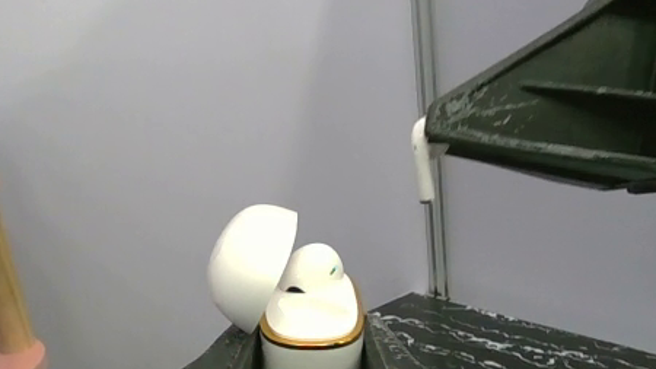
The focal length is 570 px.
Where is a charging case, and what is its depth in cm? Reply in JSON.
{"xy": [312, 327], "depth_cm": 11.4}
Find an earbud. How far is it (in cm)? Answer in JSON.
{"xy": [317, 266], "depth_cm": 12.4}
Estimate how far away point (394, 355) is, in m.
0.112
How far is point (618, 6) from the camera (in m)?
0.189
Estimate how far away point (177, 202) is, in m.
0.758
